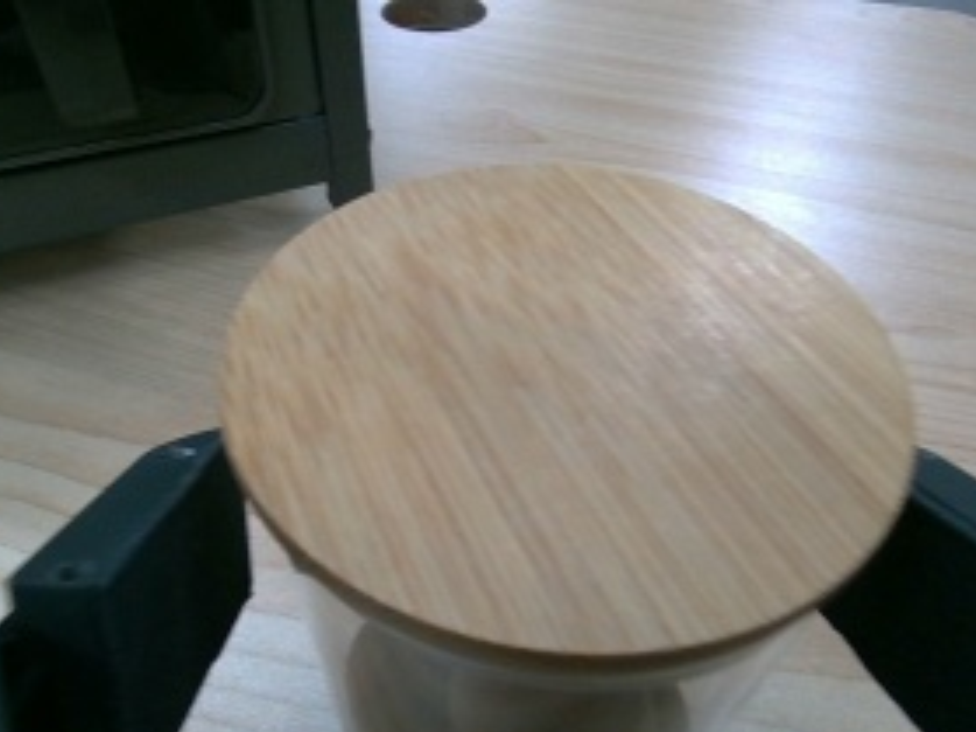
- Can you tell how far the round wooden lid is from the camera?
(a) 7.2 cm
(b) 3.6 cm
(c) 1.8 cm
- (a) 7.2 cm
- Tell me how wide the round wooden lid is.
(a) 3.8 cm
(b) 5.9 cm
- (b) 5.9 cm
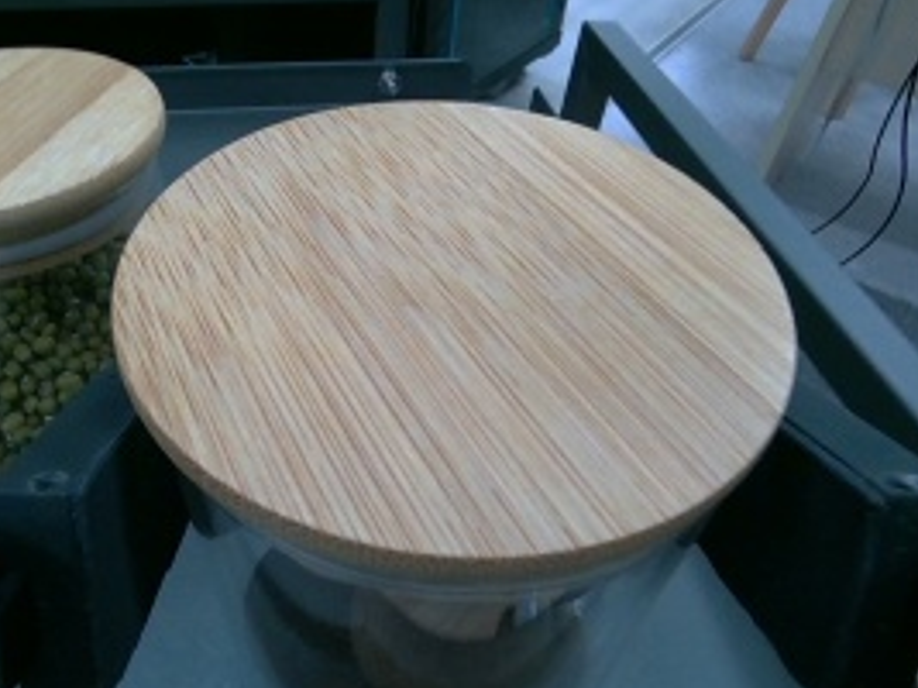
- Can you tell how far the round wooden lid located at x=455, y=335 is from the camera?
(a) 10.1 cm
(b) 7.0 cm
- (b) 7.0 cm
